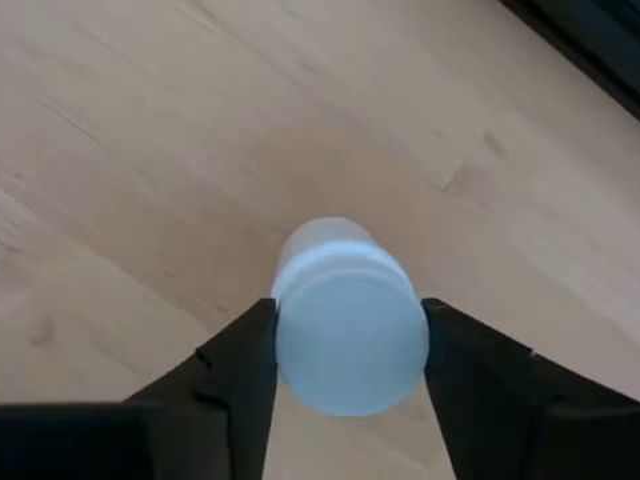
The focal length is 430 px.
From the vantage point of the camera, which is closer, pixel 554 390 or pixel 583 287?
pixel 554 390

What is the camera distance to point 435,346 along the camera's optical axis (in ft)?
0.301

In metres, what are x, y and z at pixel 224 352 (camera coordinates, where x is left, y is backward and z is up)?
(0.016, -0.073, -0.019)

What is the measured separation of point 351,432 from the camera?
0.198 m

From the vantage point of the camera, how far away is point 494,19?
16.5 centimetres

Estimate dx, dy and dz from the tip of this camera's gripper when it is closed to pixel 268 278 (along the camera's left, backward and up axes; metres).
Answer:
(0.028, -0.069, 0.003)

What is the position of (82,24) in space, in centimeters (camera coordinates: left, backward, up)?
(8.6, -15.3, 7.8)

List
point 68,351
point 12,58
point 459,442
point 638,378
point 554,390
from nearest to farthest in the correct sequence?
1. point 554,390
2. point 459,442
3. point 12,58
4. point 68,351
5. point 638,378

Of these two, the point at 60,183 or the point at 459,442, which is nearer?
the point at 459,442

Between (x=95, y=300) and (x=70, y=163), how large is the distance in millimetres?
56

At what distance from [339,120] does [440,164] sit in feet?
0.146

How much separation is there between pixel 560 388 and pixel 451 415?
28 mm

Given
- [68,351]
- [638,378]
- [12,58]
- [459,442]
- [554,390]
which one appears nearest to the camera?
[554,390]

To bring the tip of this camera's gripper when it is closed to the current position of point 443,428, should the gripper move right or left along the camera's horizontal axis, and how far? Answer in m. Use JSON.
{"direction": "right", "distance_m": 0.019}

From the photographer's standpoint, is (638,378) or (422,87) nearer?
(422,87)

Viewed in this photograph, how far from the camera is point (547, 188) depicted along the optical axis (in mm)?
181

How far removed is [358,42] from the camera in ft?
0.533

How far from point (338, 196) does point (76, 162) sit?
0.103 metres

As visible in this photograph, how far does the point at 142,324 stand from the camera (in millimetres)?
178

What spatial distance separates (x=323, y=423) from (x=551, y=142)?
15.5 cm

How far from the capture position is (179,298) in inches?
6.98

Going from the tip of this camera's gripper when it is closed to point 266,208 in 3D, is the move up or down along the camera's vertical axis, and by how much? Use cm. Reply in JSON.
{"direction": "up", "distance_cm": 3.2}

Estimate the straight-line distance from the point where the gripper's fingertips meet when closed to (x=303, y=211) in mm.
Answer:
73

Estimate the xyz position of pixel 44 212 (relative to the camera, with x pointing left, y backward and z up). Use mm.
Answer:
(109, -165, 11)

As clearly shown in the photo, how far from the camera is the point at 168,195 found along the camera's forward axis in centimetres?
16.8

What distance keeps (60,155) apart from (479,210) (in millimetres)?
168

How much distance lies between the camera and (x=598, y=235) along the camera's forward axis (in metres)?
0.187
